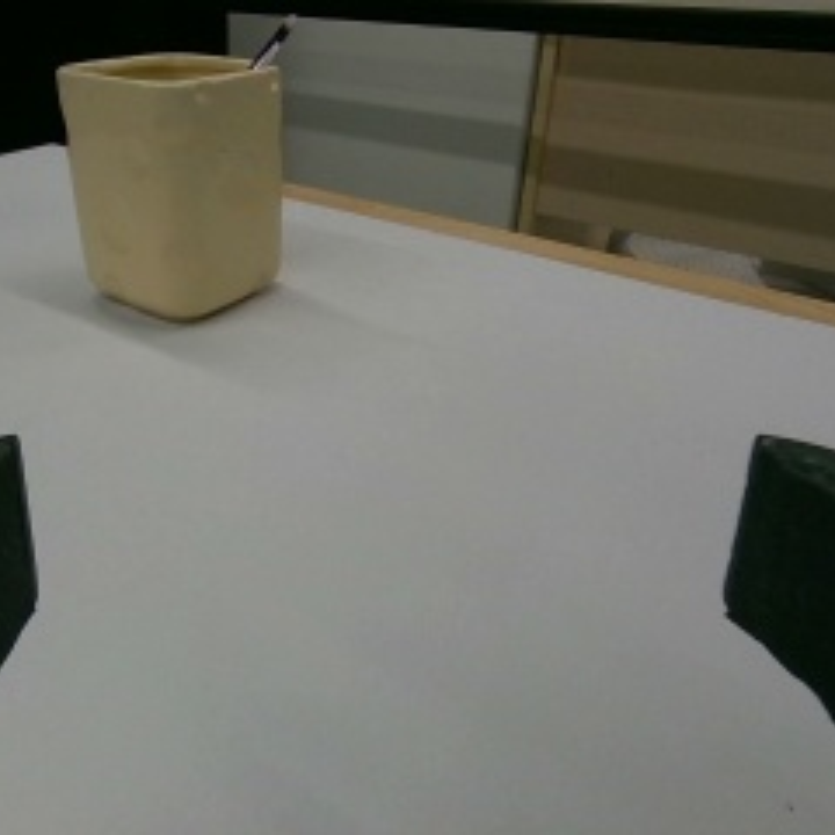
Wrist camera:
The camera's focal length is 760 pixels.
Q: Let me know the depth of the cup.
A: 323 mm.
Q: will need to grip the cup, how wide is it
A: 98 mm.
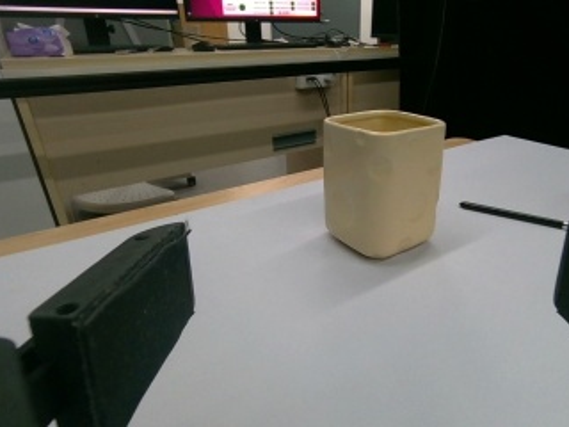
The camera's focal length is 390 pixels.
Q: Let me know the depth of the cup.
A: 291 mm.
